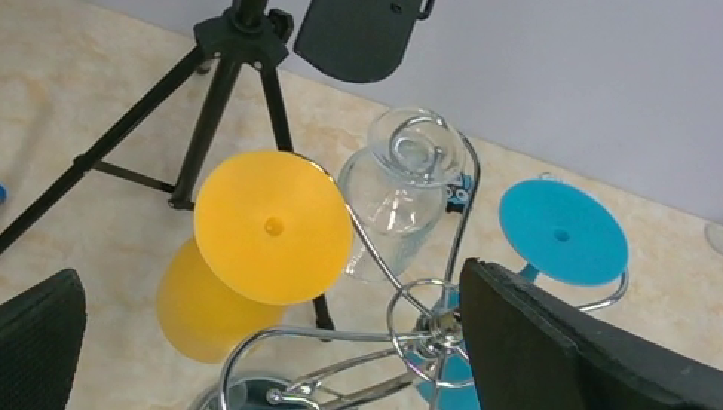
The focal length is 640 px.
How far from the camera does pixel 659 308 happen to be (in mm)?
887

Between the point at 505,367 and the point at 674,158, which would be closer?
the point at 505,367

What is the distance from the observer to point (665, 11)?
0.736 m

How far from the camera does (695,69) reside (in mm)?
798

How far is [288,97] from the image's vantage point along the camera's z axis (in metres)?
0.801

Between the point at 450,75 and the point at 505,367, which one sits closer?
the point at 505,367

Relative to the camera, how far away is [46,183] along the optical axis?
0.608 metres

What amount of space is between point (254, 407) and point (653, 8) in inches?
23.29

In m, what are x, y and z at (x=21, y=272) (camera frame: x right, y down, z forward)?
(-0.314, 0.063, 0.556)

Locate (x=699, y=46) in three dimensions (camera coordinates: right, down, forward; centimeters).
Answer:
(37.8, -17.9, 77.1)

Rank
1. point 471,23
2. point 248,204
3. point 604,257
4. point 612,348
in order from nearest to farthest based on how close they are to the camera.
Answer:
point 612,348 < point 248,204 < point 604,257 < point 471,23

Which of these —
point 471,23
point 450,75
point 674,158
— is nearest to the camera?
point 471,23

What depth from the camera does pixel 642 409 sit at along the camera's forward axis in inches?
3.20

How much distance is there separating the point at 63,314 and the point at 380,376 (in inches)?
22.17

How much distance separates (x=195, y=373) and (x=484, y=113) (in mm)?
512

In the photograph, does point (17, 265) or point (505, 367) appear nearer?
point (505, 367)

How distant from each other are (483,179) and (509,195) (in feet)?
1.615

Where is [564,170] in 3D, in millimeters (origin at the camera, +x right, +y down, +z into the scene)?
(283, -50, 949)

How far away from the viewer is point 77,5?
2.414 ft

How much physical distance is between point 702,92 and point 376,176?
61.5 cm

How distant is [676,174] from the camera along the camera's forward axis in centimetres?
95.0

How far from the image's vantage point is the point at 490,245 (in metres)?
0.816

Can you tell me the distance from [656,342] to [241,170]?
2.365ft
